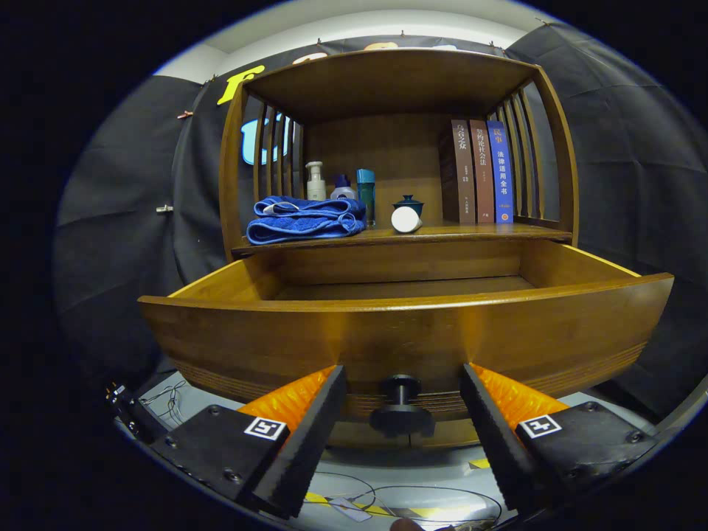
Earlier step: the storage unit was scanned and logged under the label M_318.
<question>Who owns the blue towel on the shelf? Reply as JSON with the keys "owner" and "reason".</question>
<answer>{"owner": null, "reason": "The photo can't show who owns the towel."}</answer>
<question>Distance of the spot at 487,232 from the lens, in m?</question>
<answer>0.292</answer>
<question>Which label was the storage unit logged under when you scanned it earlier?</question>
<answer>M_318</answer>
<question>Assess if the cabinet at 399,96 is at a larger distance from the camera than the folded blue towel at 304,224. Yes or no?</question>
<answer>Yes</answer>
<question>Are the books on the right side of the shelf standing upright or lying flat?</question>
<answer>Standing upright</answer>
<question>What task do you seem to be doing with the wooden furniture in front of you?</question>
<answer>I seem to be opening or closing the drawer below the shelf.</answer>
